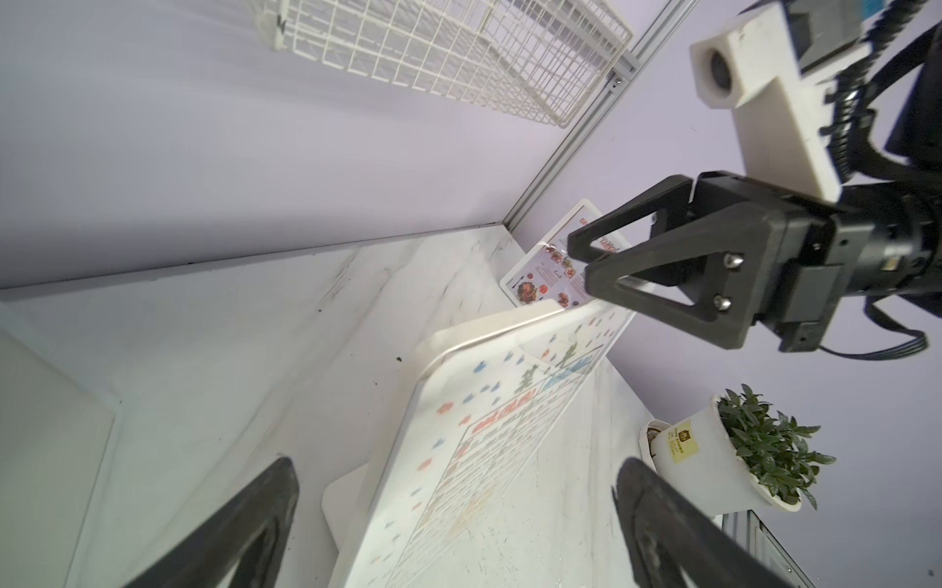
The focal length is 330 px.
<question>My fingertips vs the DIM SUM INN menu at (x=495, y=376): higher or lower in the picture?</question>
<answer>The fingertips are lower in the picture.</answer>
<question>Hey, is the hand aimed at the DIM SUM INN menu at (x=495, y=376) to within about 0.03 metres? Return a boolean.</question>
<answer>True</answer>
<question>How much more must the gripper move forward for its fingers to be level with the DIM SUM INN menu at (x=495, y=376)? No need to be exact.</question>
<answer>Around 0.05 metres forward.</answer>
